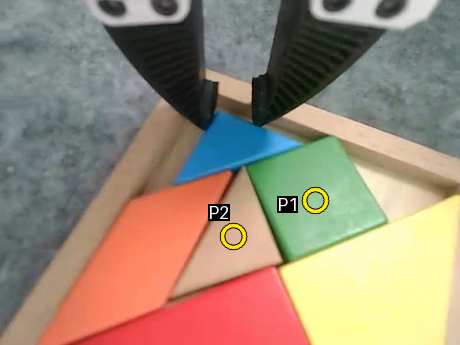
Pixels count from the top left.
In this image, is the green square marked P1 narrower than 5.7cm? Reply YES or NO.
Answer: YES
